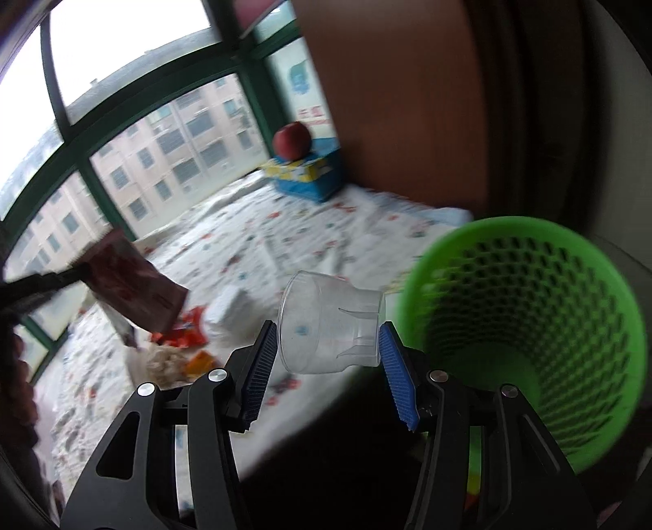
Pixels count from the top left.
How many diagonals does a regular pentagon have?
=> A regular pentagon has five diagonals.
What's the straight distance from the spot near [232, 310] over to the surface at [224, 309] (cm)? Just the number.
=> 1.1
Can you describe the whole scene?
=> A black gripper with blue fingertip pads is at a clear plastic cup, beside a bright green perforated basket. Behind it, a table with a patterned white cover holds some wrappers and scraps, plus a round red fruit on a blue and yellow box. Another dark gripper or tool at the left holds a reddish packet, and large green-framed windows look out on a building.
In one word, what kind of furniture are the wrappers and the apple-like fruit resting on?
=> Table
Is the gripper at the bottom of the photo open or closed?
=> The gripper is partly open, with its two fingertips apart on either side of a clear plastic cup.
